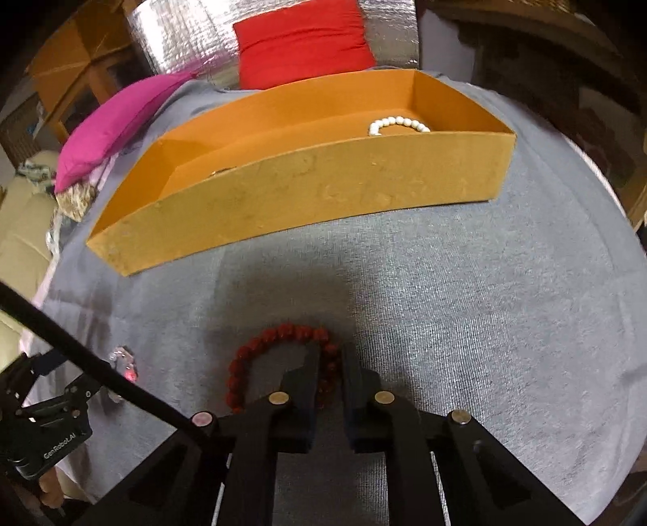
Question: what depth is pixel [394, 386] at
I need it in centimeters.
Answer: 11.5 centimetres

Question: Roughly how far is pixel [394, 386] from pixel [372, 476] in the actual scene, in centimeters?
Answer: 4.9 centimetres

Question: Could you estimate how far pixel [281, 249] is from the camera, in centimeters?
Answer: 17.0 centimetres

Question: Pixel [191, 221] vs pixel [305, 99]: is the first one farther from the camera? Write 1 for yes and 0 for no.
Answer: 0

